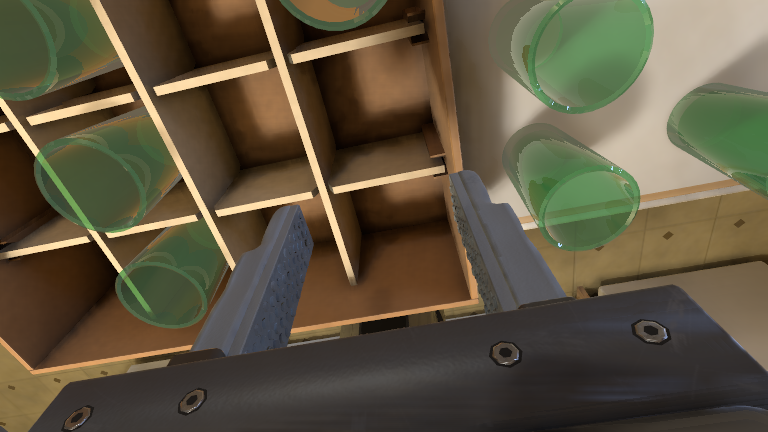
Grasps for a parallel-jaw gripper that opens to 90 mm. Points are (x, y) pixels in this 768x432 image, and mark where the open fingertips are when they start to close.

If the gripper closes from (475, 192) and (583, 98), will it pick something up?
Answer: No

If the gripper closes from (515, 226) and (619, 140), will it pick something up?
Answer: Yes

